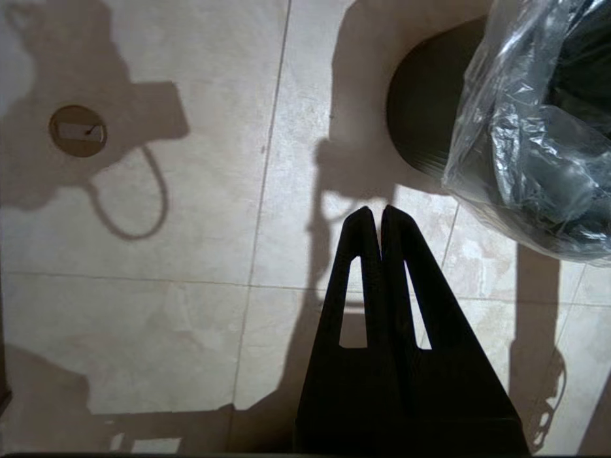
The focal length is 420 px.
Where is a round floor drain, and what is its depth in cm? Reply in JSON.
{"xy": [76, 125], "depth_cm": 49.6}
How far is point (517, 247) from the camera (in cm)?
72.4
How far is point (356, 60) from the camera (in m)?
0.564
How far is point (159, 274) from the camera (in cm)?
57.4
